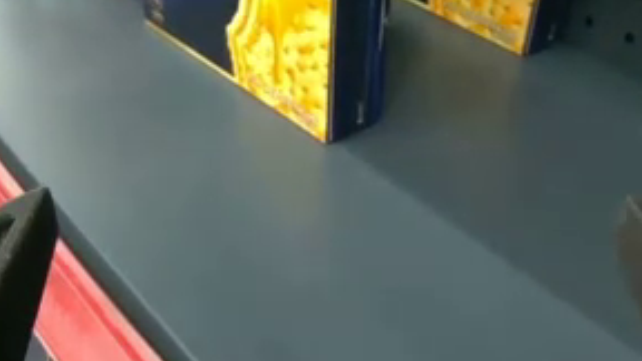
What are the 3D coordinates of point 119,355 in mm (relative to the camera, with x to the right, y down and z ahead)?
(-77, 66, 270)

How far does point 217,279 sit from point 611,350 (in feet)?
0.484

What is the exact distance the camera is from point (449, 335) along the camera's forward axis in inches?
10.44

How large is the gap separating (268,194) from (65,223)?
8.9cm

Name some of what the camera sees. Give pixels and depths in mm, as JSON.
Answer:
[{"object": "grey shelf board", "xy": [471, 350], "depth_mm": 260}]

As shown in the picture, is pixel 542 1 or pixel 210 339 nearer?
pixel 210 339

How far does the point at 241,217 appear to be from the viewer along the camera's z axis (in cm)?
31.0

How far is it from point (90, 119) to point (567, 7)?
268 mm

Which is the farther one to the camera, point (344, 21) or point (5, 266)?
point (344, 21)

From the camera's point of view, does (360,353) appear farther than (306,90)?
No

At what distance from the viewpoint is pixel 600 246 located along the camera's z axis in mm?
302

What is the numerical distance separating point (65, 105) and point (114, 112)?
0.027m

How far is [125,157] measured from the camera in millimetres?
338

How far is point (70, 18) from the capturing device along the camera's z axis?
438 mm

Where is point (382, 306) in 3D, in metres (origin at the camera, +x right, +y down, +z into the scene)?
(0.023, 0.048, 0.275)

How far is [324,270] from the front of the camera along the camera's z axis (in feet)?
0.944

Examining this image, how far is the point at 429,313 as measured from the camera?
0.272m

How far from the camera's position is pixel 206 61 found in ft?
1.325
